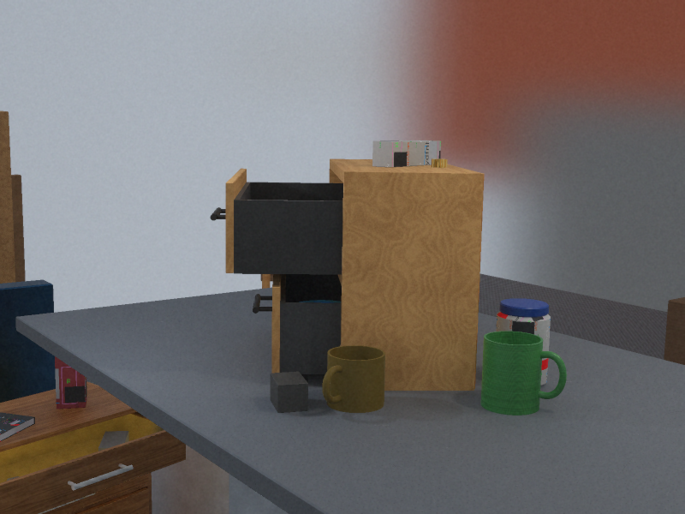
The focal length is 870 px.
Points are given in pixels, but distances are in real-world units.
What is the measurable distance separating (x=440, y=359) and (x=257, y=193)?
55.3 cm

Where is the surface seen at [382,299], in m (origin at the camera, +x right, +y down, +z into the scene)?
(0.059, 0.063, 1.292)

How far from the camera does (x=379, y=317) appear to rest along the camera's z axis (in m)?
1.296

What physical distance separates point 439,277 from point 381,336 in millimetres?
124

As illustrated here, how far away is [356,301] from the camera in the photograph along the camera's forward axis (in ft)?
4.233

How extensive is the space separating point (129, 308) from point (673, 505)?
1.237 metres

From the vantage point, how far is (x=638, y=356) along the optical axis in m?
1.535

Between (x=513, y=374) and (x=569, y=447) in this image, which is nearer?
(x=569, y=447)

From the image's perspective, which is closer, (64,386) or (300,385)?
(300,385)

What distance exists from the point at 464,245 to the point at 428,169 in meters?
0.164

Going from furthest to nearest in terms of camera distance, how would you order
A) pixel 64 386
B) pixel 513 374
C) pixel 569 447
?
pixel 64 386 → pixel 513 374 → pixel 569 447

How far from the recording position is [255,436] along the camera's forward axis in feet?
3.653

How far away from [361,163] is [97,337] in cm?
58.5

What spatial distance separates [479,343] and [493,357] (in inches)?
15.77

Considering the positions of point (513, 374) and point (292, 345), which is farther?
point (292, 345)

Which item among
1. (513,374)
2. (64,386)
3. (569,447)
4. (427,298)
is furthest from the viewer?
(64,386)

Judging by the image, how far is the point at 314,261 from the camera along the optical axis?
1.306m

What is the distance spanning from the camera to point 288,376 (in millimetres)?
1238

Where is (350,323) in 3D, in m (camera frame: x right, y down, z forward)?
(0.012, 0.099, 1.295)

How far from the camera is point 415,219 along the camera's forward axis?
127.7 centimetres

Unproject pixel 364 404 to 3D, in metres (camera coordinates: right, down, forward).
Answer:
(0.031, 0.206, 1.210)

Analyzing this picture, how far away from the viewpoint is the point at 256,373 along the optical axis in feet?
4.576

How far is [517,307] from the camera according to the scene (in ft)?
4.323
